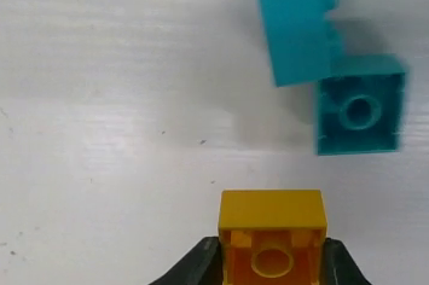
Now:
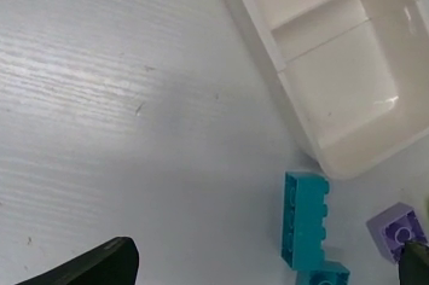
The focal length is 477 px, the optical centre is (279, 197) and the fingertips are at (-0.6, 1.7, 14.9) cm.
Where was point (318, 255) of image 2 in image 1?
[326, 46]
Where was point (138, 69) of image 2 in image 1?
out of view
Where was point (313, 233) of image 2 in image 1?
out of view
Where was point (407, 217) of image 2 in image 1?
out of view
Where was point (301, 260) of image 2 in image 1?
[289, 61]
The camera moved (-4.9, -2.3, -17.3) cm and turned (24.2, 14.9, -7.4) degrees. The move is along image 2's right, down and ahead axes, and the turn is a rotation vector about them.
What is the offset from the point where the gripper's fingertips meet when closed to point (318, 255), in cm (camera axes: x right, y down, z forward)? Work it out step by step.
Match in image 1: (326, 46)
Lens distortion: small
Without the rotation = (326, 46) rotated by (-24.2, -14.9, 7.4) degrees = (206, 252)
Shift in x = 206 - 318 = -112 px
Pixels from centre = 206 - 279 = -73 px
Depth = (focal length * move right - pixels from centre * move ahead) / shift = (477 * (-4.9) - (-73) * (-17.3)) / (-112) = (-2337.3 - 1262.9) / (-112) = -3600.2 / (-112) = 32.1 cm
Right of the camera = (x - centre x) * depth / focal length = (318 - 279) * 32.1 / 477 = 2.6 cm
Down from the camera = (y - centre y) * depth / focal length = (255 - 197) * 32.1 / 477 = 3.9 cm
Offset = (right, down, depth) - fingertips = (2.6, 3.9, 32.1) - (-0.6, 1.7, 14.9) = (3.2, 2.2, 17.2) cm
Between the fingers? no
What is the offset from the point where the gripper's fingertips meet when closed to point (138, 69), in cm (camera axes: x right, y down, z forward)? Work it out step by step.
Match in image 1: out of view, so can't triangulate
Estimated depth ~ 30.0 cm
Right of the camera = (x - centre x) * depth / focal length = (138 - 279) * 30.0 / 477 = -8.9 cm
Down from the camera = (y - centre y) * depth / focal length = (69 - 197) * 30.0 / 477 = -8.1 cm
Offset = (right, down, depth) - fingertips = (-8.9, -8.1, 30.0) - (-0.6, 1.7, 14.9) = (-8.3, -9.8, 15.1) cm
Between the fingers? no
